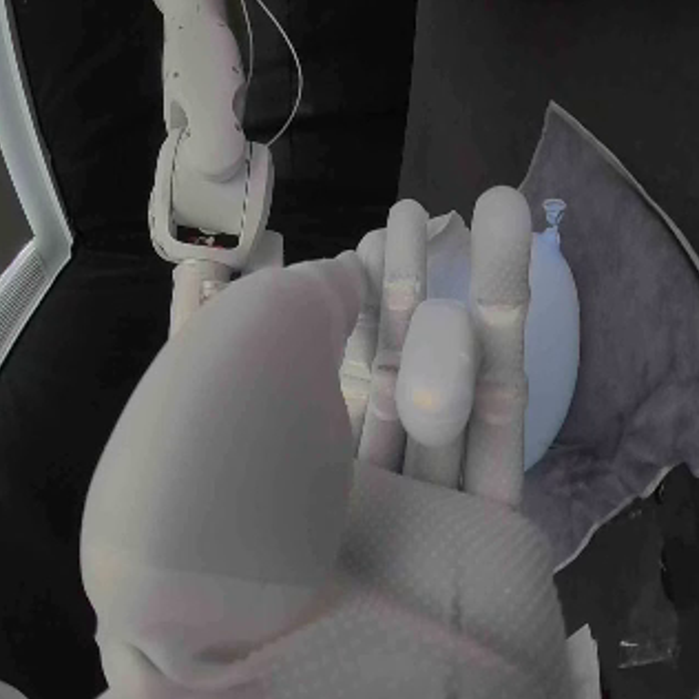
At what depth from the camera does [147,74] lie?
0.775 metres

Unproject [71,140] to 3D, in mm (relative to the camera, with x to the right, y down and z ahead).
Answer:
(-1222, -748, 829)

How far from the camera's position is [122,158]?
3.135ft

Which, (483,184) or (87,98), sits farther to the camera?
(87,98)

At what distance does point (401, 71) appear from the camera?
0.922 meters

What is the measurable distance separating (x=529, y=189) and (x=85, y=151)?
5.261 ft

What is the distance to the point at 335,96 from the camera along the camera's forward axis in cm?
96.5

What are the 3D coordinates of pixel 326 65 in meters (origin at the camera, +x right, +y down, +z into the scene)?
(-0.052, -0.814, 0.891)

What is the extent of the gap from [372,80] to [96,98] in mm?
1143

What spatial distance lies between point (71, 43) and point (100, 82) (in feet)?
0.671

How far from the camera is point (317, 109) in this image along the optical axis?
3.253 ft

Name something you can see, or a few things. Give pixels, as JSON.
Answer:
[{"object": "grey cloth", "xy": [655, 366]}, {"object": "balloon", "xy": [538, 337]}]

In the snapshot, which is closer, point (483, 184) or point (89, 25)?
point (483, 184)

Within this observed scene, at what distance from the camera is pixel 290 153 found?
1091mm

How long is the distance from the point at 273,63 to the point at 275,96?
10.4cm

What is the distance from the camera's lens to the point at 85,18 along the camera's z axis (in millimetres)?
552

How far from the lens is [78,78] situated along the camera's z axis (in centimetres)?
68.2
